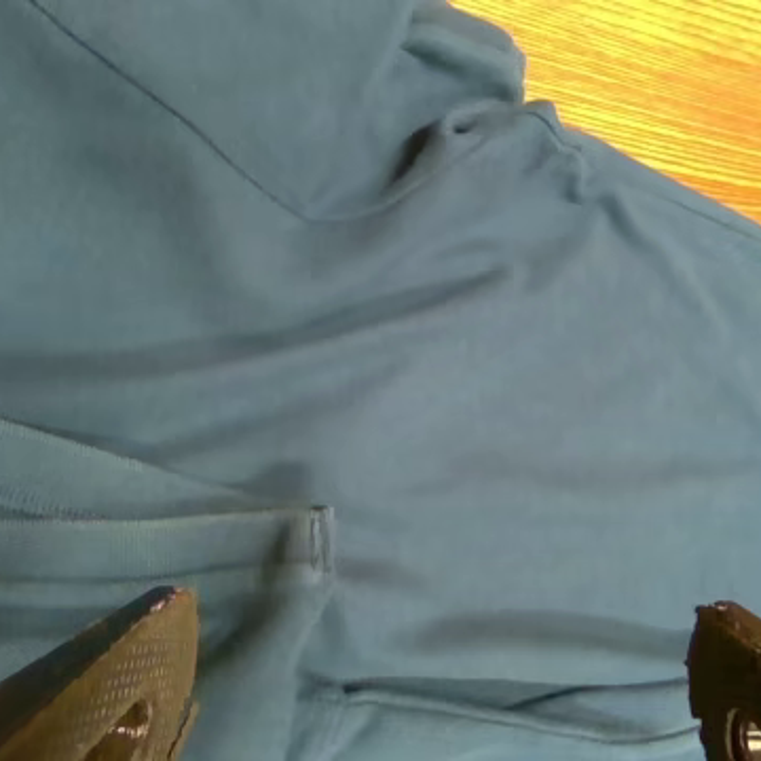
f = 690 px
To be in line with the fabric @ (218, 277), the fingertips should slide 8.8 centimetres left.
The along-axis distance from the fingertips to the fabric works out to 18.4 centimetres.
